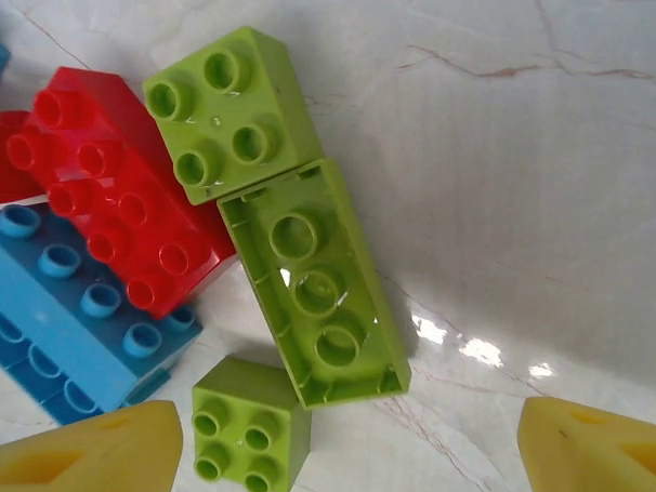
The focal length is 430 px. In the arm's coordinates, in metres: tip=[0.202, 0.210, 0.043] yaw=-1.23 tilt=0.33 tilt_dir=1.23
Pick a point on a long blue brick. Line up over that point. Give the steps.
Long blue brick: at (76, 326)
Spot straight below the gripper: (372, 363)
Error right in the image ≈ -0.076 m
Error up in the image ≈ 0.013 m
Image right, in the arm's axes = (cos(yaw), sin(yaw)) = (cos(-1.23), sin(-1.23)) = (0.334, -0.942)
Image up, in the arm's axes = (-sin(yaw), cos(yaw)) = (0.942, 0.334)
Move = error right · image right + error up · image up = -0.076 · (0.334, -0.942) + 0.013 · (0.942, 0.334) = (-0.013, 0.076) m
Goal = tip + move = (0.202, 0.210) + (-0.013, 0.076) = (0.189, 0.286) m
Length of the move = √((-0.013)² + 0.076²) = 0.077 m
Already lined up (within 0.02 m)? 0.077 ≥ 0.02, so no
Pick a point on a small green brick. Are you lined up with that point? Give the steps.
Small green brick: at (250, 438)
Spot straight below the gripper: (372, 363)
Error right in the image ≈ -0.033 m
Error up in the image ≈ -0.022 m
Image right, in the arm's axes = (cos(yaw), sin(yaw)) = (cos(-1.23), sin(-1.23)) = (0.334, -0.942)
Image up, in the arm's axes = (-sin(yaw), cos(yaw)) = (0.942, 0.334)
Move = error right · image right + error up · image up = -0.033 · (0.334, -0.942) + (-0.022) · (0.942, 0.334) = (-0.032, 0.024) m
Goal = tip + move = (0.202, 0.210) + (-0.032, 0.024) = (0.170, 0.234) m
Length of the move = √((-0.032)² + 0.024²) = 0.040 m
Lined up (within 0.02 m)? 0.040 ≥ 0.02, so no
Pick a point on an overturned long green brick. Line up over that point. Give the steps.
Overturned long green brick: at (315, 286)
Spot straight below the gripper: (372, 363)
Error right in the image ≈ -0.016 m
Error up in the image ≈ 0.021 m
Image right, in the arm's axes = (cos(yaw), sin(yaw)) = (cos(-1.23), sin(-1.23)) = (0.334, -0.942)
Image up, in the arm's axes = (-sin(yaw), cos(yaw)) = (0.942, 0.334)
Move = error right · image right + error up · image up = -0.016 · (0.334, -0.942) + 0.021 · (0.942, 0.334) = (0.014, 0.022) m
Goal = tip + move = (0.202, 0.210) + (0.014, 0.022) = (0.216, 0.232) m
Length of the move = √(0.014² + 0.022²) = 0.026 m
Already lined up (within 0.02 m)? 0.026 ≥ 0.02, so no
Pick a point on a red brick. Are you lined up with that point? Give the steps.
Red brick: at (120, 184)
Spot straight below the gripper: (372, 363)
Error right in the image ≈ -0.065 m
Error up in the image ≈ 0.050 m
Image right, in the arm's axes = (cos(yaw), sin(yaw)) = (cos(-1.23), sin(-1.23)) = (0.334, -0.942)
Image up, in the arm's axes = (-sin(yaw), cos(yaw)) = (0.942, 0.334)
Move = error right · image right + error up · image up = -0.065 · (0.334, -0.942) + 0.050 · (0.942, 0.334) = (0.025, 0.078) m
Goal = tip + move = (0.202, 0.210) + (0.025, 0.078) = (0.227, 0.288) m
Length of the move = √(0.025² + 0.078²) = 0.082 m
Lined up (within 0.02 m)? 0.082 ≥ 0.02, so no
